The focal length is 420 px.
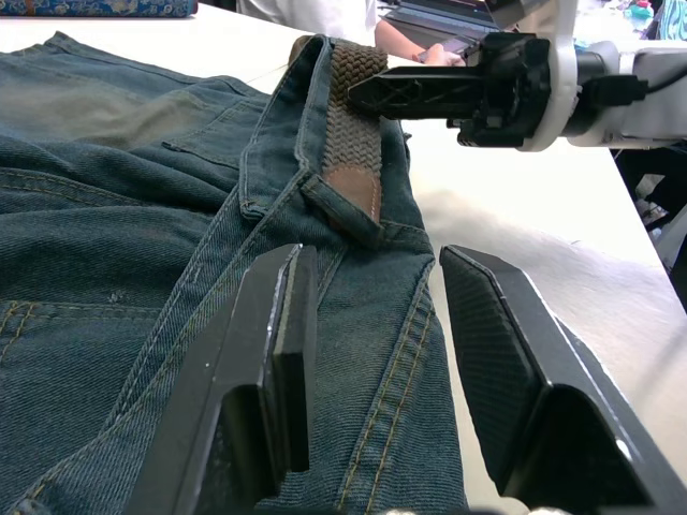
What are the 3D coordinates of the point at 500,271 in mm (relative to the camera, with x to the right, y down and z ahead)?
(29, 3, 77)

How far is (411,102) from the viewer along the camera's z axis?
0.793ft

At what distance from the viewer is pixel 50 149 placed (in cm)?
20.4

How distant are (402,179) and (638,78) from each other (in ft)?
0.46

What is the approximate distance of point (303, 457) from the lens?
66mm

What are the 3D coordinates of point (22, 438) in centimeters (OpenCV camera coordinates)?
(-8.8, 5.1, 11.7)

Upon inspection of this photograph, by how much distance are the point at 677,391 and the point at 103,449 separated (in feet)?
0.74

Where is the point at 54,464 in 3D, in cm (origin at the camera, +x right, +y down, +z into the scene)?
(-7.7, 5.8, 11.5)

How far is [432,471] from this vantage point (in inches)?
5.08

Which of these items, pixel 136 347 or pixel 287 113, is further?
pixel 287 113

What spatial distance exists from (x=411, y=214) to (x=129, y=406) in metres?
0.17

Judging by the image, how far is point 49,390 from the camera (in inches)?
5.07

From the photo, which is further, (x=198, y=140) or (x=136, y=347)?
(x=198, y=140)

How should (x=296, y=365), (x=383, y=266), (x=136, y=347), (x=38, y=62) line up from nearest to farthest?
(x=296, y=365) < (x=136, y=347) < (x=383, y=266) < (x=38, y=62)

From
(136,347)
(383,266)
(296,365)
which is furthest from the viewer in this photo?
(383,266)

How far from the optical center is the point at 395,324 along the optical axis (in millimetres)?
176

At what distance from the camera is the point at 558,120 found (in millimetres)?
224

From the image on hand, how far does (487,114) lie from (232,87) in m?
0.24

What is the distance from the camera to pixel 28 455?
0.372ft

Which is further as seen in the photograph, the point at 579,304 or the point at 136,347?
the point at 579,304

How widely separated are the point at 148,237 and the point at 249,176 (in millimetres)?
59

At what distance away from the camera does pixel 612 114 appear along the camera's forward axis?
0.791 feet

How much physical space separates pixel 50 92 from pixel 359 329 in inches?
12.29
